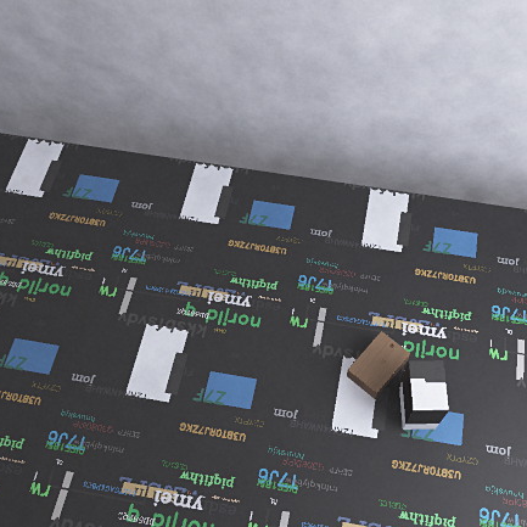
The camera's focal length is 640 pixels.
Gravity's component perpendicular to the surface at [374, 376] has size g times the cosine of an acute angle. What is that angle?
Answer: 0 degrees
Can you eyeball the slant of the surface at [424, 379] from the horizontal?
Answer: 0 degrees
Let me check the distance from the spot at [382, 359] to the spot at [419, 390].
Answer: 9.9 centimeters
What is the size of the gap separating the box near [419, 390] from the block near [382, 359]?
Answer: 1.1 centimeters
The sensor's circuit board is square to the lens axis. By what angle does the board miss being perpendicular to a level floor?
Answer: 62 degrees
